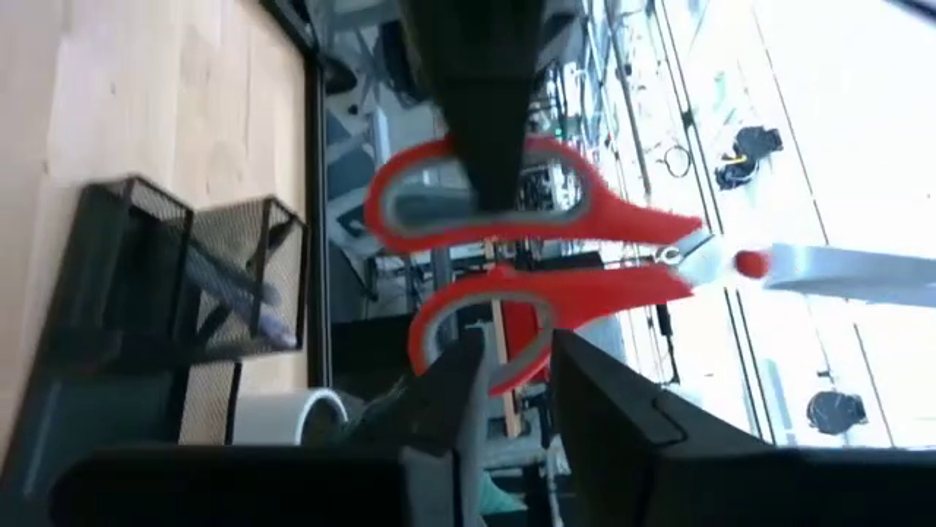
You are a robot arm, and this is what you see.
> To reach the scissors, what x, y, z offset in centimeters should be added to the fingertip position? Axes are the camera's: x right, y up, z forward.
(-2.6, 3.3, 3.3)
